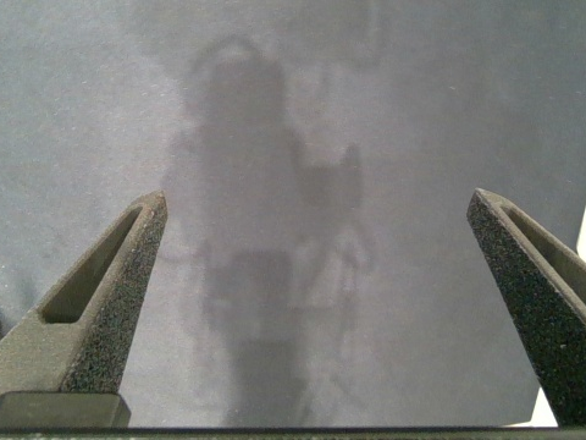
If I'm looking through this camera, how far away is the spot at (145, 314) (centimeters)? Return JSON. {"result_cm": 28.0}
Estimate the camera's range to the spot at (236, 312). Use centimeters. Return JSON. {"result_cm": 29.2}
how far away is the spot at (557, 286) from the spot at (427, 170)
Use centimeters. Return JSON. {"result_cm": 20.4}
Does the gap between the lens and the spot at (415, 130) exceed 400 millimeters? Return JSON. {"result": false}
